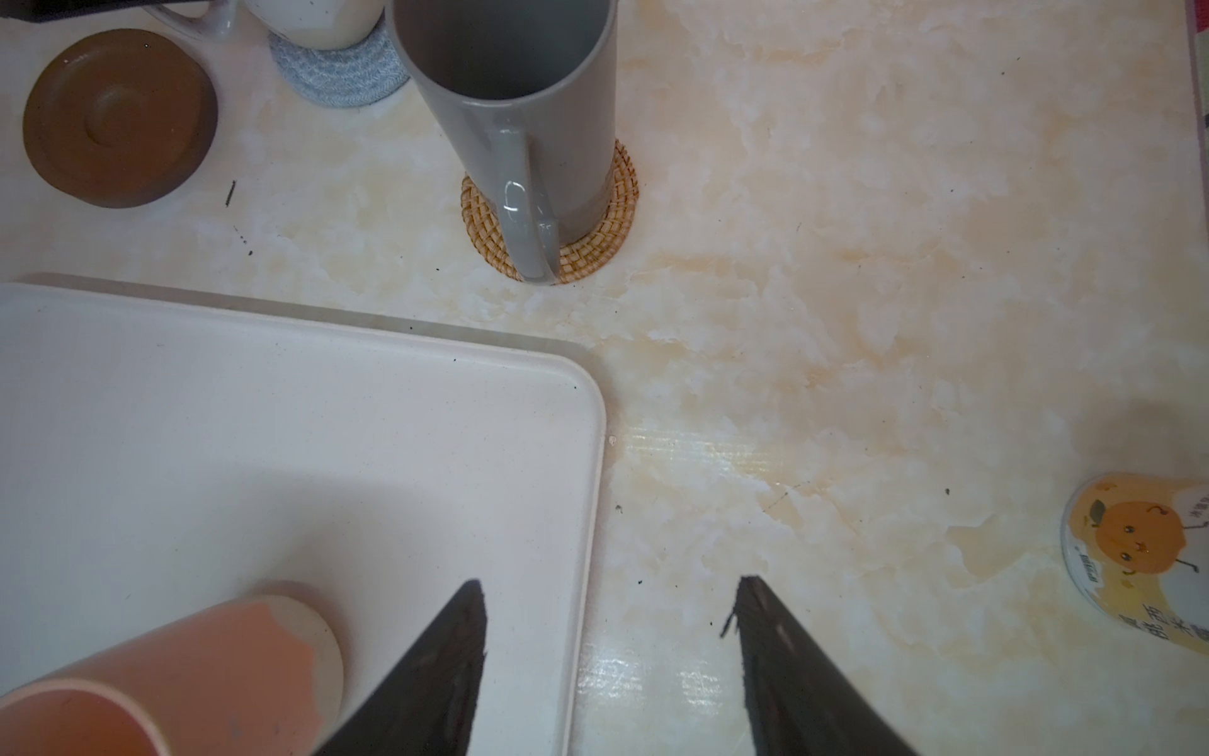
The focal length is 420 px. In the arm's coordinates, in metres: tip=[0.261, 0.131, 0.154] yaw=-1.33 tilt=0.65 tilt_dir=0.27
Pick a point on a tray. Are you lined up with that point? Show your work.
Tray: at (262, 426)
Spot straight below the gripper: (611, 506)
Offset right in the image ≈ -0.199 m
Offset up in the image ≈ 0.043 m
Image right, in the arm's axes = (cos(yaw), sin(yaw)) = (cos(-1.33), sin(-1.33)) = (0.238, -0.971)
Image up, in the arm's axes = (-sin(yaw), cos(yaw)) = (0.971, 0.238)
Move = offset right × image right + offset up × image up = -0.199 × (0.238, -0.971) + 0.043 × (0.971, 0.238) = (-0.006, 0.203) m
Goal = tip + move = (0.261, 0.131) + (-0.006, 0.203) = (0.255, 0.334) m
Length of the move = √((-0.006)² + 0.203²) = 0.203 m
Lined up (within 0.02 m)? 0.203 ≥ 0.02, so no
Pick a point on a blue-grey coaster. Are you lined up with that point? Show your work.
Blue-grey coaster: at (340, 68)
Spot straight below the gripper: (611, 506)
Offset right in the image ≈ -0.171 m
Offset up in the image ≈ 0.255 m
Image right, in the arm's axes = (cos(yaw), sin(yaw)) = (cos(-1.33), sin(-1.33)) = (0.238, -0.971)
Image up, in the arm's axes = (-sin(yaw), cos(yaw)) = (0.971, 0.238)
Move = offset right × image right + offset up × image up = -0.171 × (0.238, -0.971) + 0.255 × (0.971, 0.238) = (0.207, 0.227) m
Goal = tip + move = (0.261, 0.131) + (0.207, 0.227) = (0.468, 0.358) m
Length of the move = √(0.207² + 0.227²) = 0.307 m
Lined up (within 0.02 m)? 0.307 ≥ 0.02, so no
